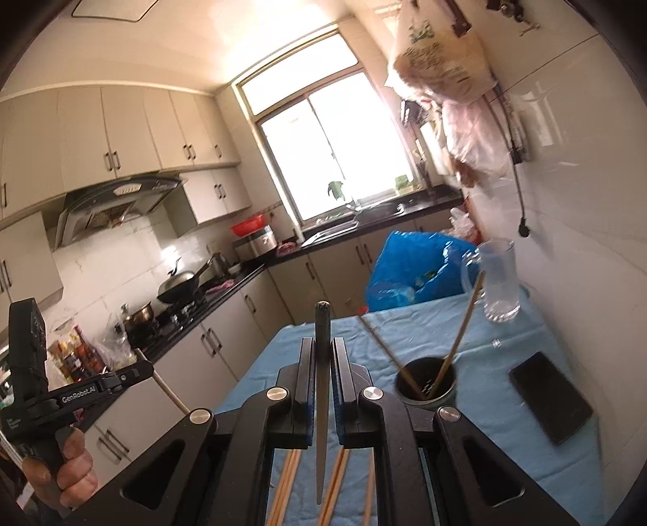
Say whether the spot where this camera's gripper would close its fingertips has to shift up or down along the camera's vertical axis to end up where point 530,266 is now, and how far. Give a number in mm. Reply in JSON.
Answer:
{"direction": "up", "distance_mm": 78}

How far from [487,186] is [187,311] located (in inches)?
63.23

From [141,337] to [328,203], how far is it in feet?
6.02

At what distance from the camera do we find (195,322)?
116.3cm

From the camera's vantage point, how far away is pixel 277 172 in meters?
2.18

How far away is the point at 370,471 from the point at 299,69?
263.2cm

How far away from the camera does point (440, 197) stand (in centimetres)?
143.1

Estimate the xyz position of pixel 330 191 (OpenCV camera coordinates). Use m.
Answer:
(0.093, -0.679, 1.826)

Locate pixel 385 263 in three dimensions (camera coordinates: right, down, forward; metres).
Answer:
(0.232, -0.058, 0.838)

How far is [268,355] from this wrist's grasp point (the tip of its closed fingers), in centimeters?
58.8

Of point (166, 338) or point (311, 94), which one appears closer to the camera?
point (166, 338)

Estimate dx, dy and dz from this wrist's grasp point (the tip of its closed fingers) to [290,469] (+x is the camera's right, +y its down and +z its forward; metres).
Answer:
(-0.046, 0.256, 0.172)

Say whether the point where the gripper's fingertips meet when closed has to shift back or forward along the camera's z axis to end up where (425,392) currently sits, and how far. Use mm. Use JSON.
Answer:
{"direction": "forward", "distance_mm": 155}

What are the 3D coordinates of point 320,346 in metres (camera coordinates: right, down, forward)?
(0.001, 0.032, 0.119)

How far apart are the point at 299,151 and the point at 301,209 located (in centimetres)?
56.1

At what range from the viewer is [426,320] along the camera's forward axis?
0.53 m

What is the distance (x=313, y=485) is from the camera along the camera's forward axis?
265 mm

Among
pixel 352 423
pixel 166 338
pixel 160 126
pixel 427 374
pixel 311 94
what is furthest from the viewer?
pixel 311 94

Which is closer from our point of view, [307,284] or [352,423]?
[352,423]

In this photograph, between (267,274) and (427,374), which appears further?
(267,274)

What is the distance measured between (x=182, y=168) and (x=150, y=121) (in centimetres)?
48.3

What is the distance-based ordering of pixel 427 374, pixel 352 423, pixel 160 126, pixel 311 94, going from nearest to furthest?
pixel 352 423 → pixel 427 374 → pixel 160 126 → pixel 311 94

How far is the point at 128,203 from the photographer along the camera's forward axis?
1.09 meters

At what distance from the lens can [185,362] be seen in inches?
41.16

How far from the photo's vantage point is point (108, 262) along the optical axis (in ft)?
3.89

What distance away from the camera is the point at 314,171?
2097 mm

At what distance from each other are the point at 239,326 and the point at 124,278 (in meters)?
0.88
